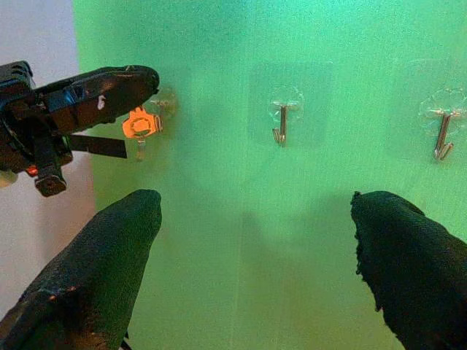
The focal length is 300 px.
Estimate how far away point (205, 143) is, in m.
0.251
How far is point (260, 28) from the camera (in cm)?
20.8
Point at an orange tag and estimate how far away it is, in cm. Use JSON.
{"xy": [141, 124], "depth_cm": 22.9}
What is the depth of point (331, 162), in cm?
20.8
